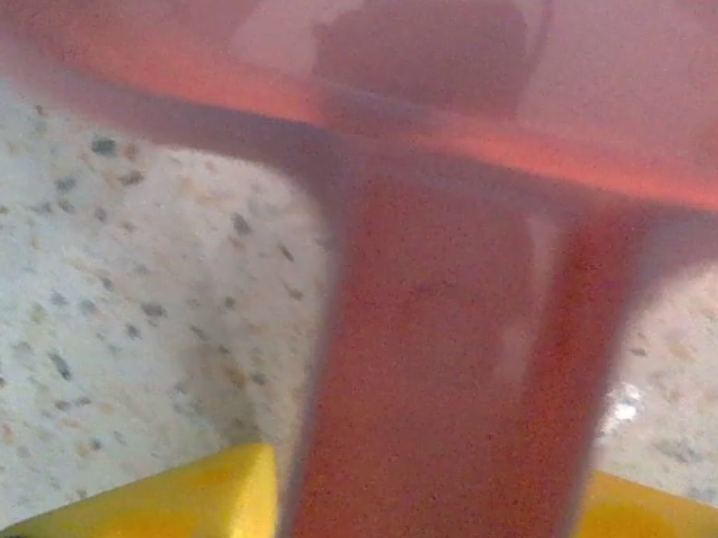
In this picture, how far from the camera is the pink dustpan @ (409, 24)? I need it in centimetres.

About 8.0 centimetres.

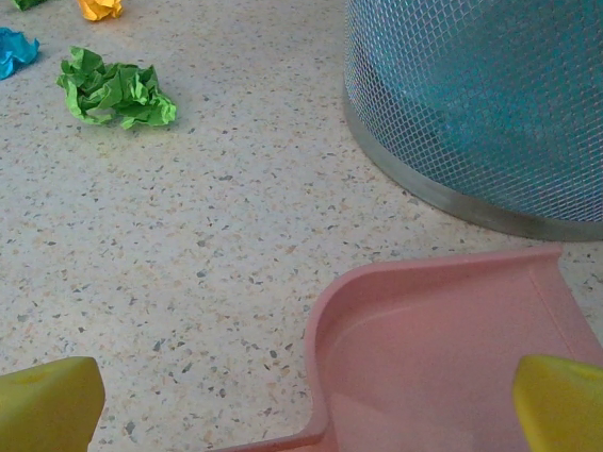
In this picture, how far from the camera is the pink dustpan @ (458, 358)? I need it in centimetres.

About 17.0 centimetres.

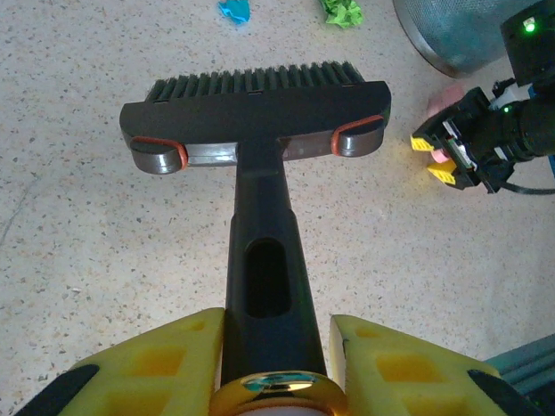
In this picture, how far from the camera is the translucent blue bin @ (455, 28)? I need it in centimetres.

About 48.3 centimetres.

